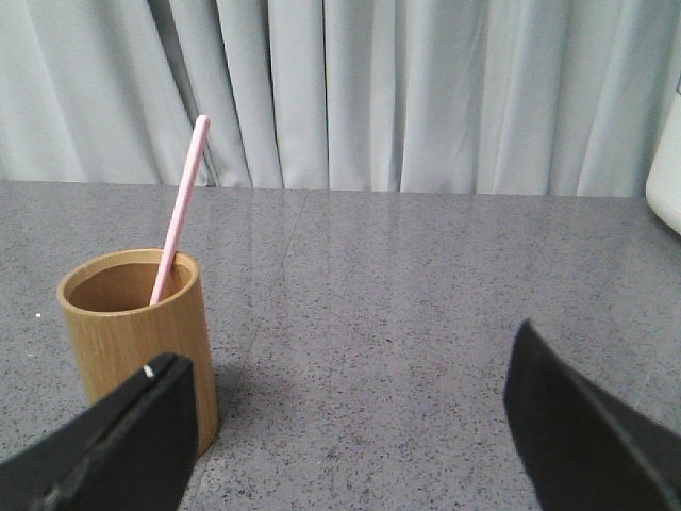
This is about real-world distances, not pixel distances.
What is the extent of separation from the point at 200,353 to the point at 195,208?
1.434 ft

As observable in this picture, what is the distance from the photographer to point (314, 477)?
34.8 centimetres

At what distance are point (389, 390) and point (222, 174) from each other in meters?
0.50

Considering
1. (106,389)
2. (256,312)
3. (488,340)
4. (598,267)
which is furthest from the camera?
(598,267)

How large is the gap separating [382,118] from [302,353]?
41.6cm

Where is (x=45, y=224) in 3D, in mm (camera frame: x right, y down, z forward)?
(-386, -25, 698)

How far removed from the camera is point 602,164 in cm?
74.2

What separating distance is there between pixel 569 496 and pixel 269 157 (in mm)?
735

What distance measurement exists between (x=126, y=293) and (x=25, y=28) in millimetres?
587

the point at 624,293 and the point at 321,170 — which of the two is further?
the point at 321,170

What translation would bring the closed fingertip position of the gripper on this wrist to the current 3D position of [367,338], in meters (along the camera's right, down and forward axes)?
(0.025, 0.055, 0.364)

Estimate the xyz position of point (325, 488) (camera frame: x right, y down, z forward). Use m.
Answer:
(-0.008, 0.158, 0.342)

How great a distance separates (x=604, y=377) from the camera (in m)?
0.43

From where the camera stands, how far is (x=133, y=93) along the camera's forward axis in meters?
0.78

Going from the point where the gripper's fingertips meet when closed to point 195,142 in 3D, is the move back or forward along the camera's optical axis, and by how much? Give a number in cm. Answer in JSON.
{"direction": "forward", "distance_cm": 22.3}

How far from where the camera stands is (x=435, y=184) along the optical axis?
0.79 meters

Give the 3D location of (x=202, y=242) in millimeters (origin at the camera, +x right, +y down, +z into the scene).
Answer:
(-167, -1, 650)

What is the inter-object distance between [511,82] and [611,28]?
13.4 centimetres

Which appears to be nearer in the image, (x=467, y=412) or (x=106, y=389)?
(x=106, y=389)

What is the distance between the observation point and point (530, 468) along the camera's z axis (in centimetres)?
10.3

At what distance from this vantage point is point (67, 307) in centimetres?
29.7

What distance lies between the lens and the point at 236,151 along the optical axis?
78.8 cm

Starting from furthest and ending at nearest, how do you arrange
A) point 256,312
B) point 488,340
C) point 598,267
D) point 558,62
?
point 558,62 → point 598,267 → point 256,312 → point 488,340

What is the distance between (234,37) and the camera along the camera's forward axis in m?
0.71

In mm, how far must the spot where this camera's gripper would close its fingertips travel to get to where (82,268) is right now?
277

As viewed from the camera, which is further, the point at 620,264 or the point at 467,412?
the point at 620,264

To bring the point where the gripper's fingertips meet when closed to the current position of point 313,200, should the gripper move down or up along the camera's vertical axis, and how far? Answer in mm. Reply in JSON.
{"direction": "up", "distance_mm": 94}
